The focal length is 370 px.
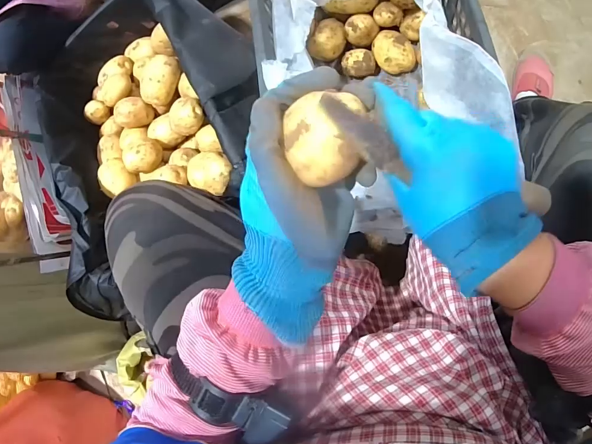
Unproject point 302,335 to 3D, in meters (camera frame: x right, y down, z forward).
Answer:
(0.005, 0.083, 0.265)

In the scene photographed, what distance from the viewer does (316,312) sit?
277 mm

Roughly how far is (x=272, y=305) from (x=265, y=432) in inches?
4.67

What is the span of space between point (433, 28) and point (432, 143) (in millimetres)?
331

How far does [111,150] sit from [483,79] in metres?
0.671

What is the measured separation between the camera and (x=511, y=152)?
207mm

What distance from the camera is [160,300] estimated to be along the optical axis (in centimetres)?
32.9

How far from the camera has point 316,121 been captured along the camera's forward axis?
0.215 meters

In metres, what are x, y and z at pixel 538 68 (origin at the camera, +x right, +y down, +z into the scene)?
(0.508, -0.321, 0.607)

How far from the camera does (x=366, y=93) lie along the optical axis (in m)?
0.238

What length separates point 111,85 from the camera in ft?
2.057

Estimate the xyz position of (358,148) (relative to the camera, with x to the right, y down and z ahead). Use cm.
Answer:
(3.9, -4.6, 22.6)

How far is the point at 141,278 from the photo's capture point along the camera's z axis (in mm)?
326

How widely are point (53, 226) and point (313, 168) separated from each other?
1.893 feet

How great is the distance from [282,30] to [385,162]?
39.3cm

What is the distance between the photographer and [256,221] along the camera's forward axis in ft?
0.778

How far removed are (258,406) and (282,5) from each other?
0.567 meters

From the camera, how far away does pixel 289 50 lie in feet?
1.703
